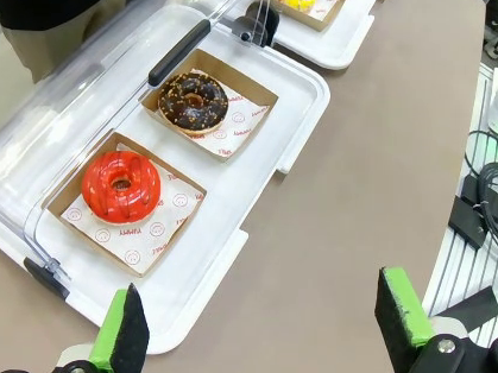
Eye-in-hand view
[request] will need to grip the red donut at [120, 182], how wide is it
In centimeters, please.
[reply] 9.0 centimeters
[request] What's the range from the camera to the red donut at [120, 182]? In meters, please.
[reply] 0.500 meters
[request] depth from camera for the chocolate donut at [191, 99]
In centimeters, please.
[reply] 56.8 centimeters
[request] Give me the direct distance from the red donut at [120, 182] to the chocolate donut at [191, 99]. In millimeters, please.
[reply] 151 millimeters
